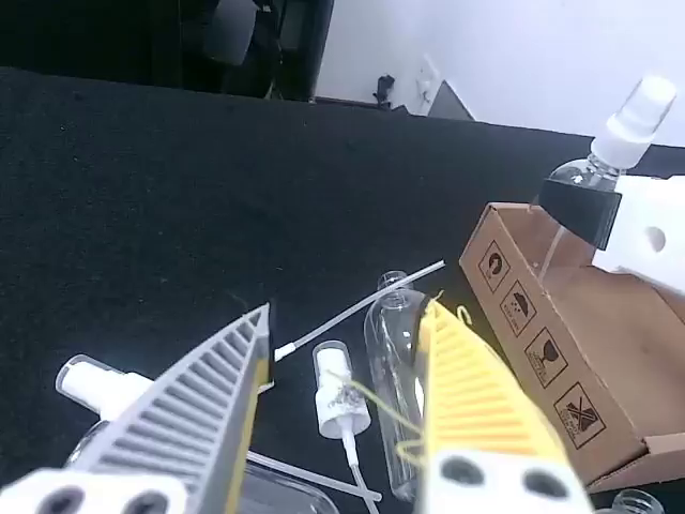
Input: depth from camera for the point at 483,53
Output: 51.6 inches
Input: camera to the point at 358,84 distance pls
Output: 68.6 inches
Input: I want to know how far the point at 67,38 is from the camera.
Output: 25.7 inches
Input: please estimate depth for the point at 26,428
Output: 8.4 inches
